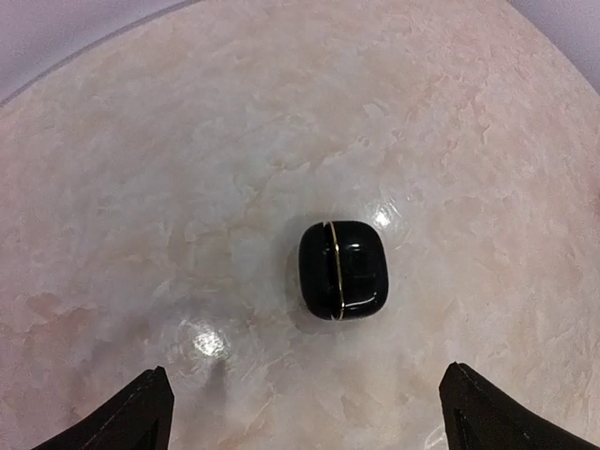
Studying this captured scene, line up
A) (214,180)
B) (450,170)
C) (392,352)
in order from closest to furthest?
(392,352), (214,180), (450,170)

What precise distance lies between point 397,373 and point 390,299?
4.4 cm

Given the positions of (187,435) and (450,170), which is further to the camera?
(450,170)

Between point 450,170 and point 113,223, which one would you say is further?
point 450,170

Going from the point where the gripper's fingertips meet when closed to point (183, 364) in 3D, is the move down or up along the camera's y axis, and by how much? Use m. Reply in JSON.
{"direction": "down", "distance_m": 0.024}

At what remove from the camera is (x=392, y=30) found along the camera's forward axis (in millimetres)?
277

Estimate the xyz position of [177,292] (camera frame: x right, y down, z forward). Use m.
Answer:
(-0.069, 0.037, 0.173)

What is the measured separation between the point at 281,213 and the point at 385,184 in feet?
0.24

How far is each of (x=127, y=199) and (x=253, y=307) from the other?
0.339ft

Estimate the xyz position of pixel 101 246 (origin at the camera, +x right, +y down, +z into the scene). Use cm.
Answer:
(-12.1, 1.2, 17.6)

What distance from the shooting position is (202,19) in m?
0.25

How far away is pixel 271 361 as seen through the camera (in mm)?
167

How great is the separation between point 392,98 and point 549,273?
0.612 ft

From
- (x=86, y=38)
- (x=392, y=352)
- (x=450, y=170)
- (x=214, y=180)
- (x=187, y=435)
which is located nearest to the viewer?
(x=187, y=435)

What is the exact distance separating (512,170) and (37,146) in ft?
1.25

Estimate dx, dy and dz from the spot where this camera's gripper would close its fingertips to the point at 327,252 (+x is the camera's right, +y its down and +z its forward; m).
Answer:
(0.012, -0.037, 0.073)

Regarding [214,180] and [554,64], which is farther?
[554,64]

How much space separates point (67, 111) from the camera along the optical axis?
0.21m

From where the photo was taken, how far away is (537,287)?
0.20 metres

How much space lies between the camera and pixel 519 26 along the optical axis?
13.35 inches

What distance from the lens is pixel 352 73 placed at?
0.25 m

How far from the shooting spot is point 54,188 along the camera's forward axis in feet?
0.60

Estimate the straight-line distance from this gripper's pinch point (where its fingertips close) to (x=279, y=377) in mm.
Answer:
77

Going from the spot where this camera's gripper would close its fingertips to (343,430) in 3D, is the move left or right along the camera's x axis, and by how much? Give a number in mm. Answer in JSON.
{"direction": "right", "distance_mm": 22}

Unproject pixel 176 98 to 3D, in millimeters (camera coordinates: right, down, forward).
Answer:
(-91, -92, 218)

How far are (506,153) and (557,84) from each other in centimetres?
19.5

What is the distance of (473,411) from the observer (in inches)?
2.86
